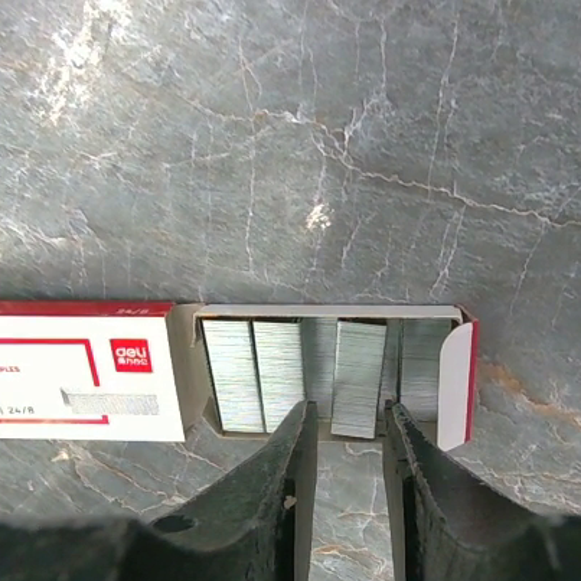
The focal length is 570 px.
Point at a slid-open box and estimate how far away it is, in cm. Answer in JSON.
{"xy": [7, 368], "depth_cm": 15.0}
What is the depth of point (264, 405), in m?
0.16
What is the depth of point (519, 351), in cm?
14.8
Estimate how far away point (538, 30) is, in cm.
11.2
